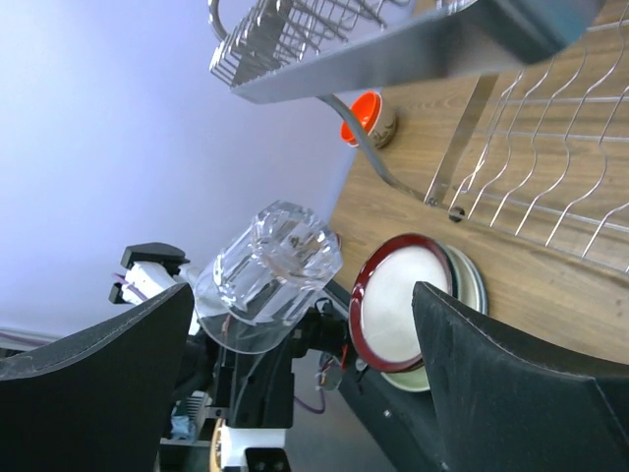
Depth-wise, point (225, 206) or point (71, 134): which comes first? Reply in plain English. The closer one is point (71, 134).
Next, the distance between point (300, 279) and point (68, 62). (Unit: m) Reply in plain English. Estimated: 0.730 m.
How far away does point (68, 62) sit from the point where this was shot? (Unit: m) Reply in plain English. Point (68, 62) sits about 0.701 m away.
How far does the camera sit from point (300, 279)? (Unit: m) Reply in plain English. It's roughly 0.240 m from the lens.
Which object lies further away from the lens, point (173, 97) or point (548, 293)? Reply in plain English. Point (173, 97).
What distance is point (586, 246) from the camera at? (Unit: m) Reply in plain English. 0.404 m from the camera.
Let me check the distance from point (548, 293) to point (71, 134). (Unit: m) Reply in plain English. 0.830 m or so.
